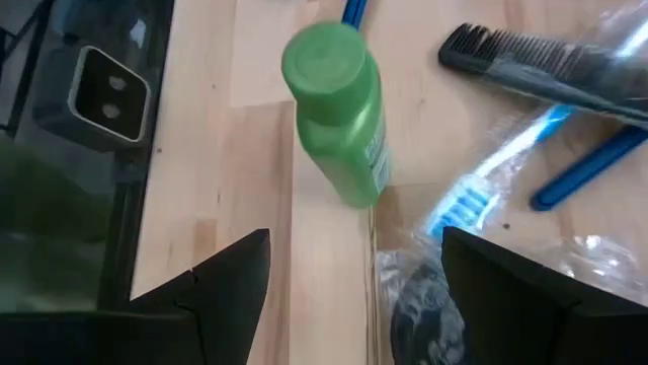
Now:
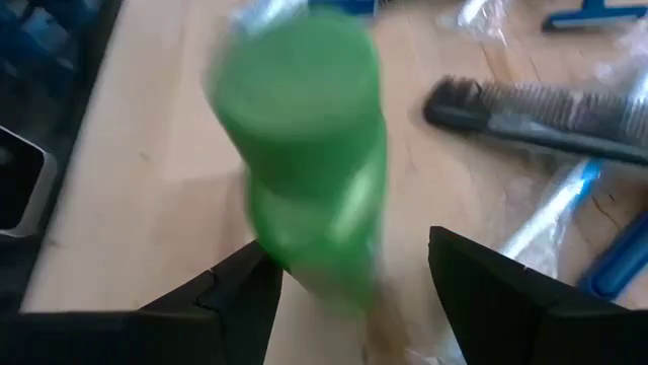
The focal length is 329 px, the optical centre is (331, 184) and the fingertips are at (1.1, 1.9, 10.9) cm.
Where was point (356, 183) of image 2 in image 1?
[358, 118]
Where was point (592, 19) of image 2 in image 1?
out of view
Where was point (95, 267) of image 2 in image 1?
[188, 167]
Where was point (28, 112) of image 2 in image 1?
[128, 48]
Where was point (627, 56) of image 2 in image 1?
[638, 3]
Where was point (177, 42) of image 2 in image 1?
out of view
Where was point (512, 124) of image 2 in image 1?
[507, 71]
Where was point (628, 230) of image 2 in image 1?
[576, 161]
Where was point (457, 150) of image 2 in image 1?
[461, 90]
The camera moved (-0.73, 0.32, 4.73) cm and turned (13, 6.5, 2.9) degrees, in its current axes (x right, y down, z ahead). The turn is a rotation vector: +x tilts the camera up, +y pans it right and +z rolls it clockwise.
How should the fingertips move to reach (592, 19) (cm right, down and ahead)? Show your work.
In image 1: out of view, so can't triangulate
Depth by eye ≈ 15.8 cm
Right of the camera ≈ 12.7 cm
Down from the camera ≈ -8.0 cm
Offset = (right, down, depth) − fingertips = (12.7, -8.0, 15.8) − (1.1, 1.9, 10.9) = (11.6, -9.9, 4.9) cm
Between the fingers? no
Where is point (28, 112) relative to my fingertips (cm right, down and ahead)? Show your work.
In image 1: (128, 48)
Lens distortion: small
With the camera's turn undone = (128, 48) rotated by (-13, -6.5, -2.9) degrees = (83, 133)
Parallax in x = 83 − 28 = 55 px
Pixels from centre = 83 − 331 = -248 px
Depth = (focal length × move right − pixels from centre × move ahead) ÷ parallax = (329 × (-0.73) − (-248) × 4.73) ÷ 55 = (-240.17 − (-1173.04)) ÷ 55 = 932.87 ÷ 55 = 17.0 cm
Right of the camera ≈ -15.9 cm
Down from the camera ≈ -3.8 cm
Offset = (right, down, depth) − fingertips = (-15.9, -3.8, 17.0) − (1.1, 1.9, 10.9) = (-17.0, -5.7, 6.1) cm
Between the fingers? no
